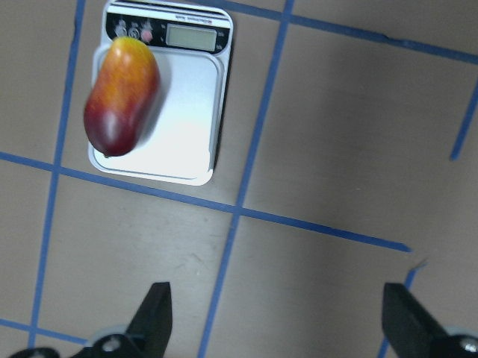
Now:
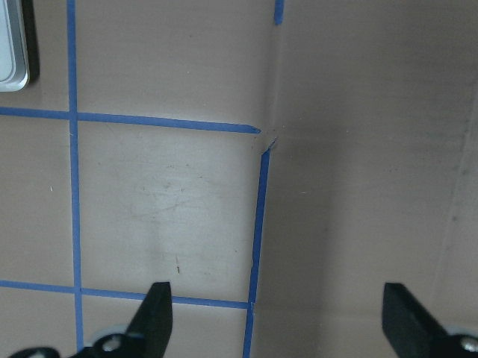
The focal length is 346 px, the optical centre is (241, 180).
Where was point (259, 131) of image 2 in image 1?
[410, 251]
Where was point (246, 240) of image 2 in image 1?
[376, 347]
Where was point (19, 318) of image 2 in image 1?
out of view
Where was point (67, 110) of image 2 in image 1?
[233, 204]
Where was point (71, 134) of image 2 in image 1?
[232, 227]
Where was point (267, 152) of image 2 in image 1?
[414, 269]
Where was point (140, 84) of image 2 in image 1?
[310, 192]
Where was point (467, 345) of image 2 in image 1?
on the gripper
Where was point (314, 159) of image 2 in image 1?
[457, 283]
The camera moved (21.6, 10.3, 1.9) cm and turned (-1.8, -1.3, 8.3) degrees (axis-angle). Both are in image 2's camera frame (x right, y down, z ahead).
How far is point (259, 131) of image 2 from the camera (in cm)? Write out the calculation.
In image 1: (410, 251)
Lens distortion: small
Corrected for the turn = (410, 251) rotated by (1.8, 1.3, -8.3) degrees = (427, 215)
Shift in x = 427 - 259 = 168 px
Pixels from centre = 427 - 241 = 186 px
Depth = (focal length × move right - pixels from centre × move ahead) / shift = (346 × 21.6 - 186 × 1.9) / 168 = (7473.6 - 353.4) / 168 = 7120.2 / 168 = 42.4 cm
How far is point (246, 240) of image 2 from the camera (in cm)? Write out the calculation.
In image 1: (376, 347)
Lens distortion: small
Corrected for the turn = (376, 347) rotated by (1.8, 1.3, -8.3) degrees = (405, 314)
Shift in x = 405 - 246 = 159 px
Pixels from centre = 405 - 241 = 164 px
Depth = (focal length × move right - pixels from centre × move ahead) / shift = (346 × 21.6 - 164 × 1.9) / 159 = (7473.6 - 311.6) / 159 = 7162 / 159 = 45.0 cm
